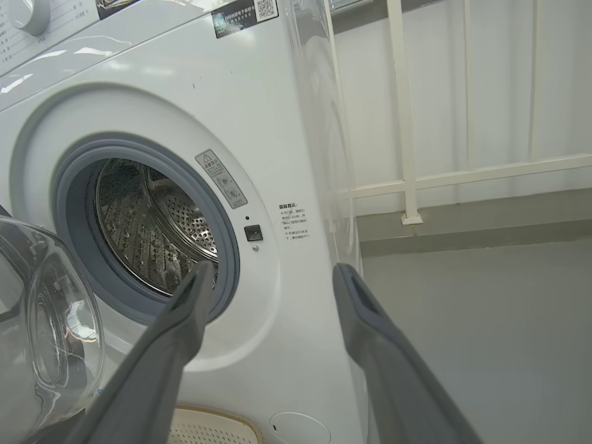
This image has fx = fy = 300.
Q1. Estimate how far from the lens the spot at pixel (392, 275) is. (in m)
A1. 1.035 metres.

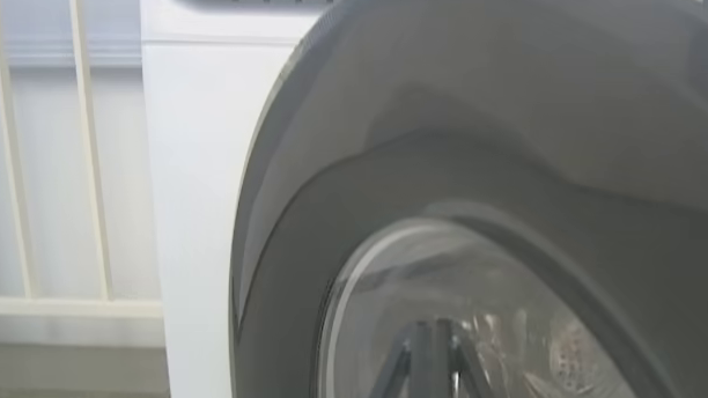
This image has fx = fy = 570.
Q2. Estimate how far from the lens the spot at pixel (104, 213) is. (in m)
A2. 1.254 metres.

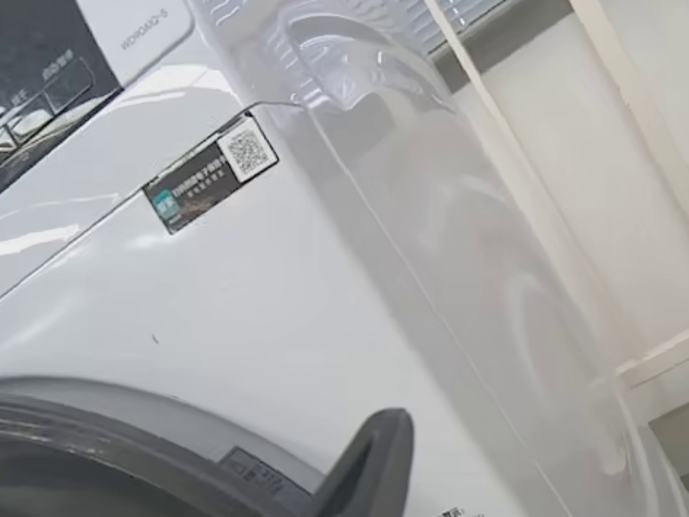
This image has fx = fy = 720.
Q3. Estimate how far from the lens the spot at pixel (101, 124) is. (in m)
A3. 0.357 metres.

